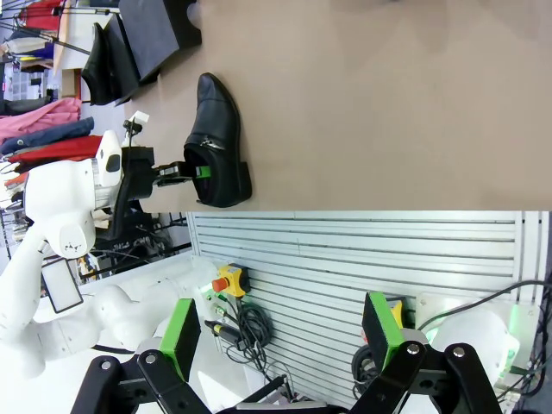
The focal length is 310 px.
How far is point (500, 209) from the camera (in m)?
0.298
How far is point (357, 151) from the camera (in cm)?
42.2
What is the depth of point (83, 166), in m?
0.446
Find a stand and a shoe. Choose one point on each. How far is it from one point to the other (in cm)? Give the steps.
Stand: pixel (155, 34), depth ≈ 59.4 cm
Shoe: pixel (216, 142), depth ≈ 54.4 cm
Gap in the image plane ≈ 32.6 cm
Depth gap = 59.4 − 54.4 = 5.0 cm
Straight-line distance = √(gap in the image plane² + depth gap²) = √(32.6² + 5.0²) = 33.0 cm
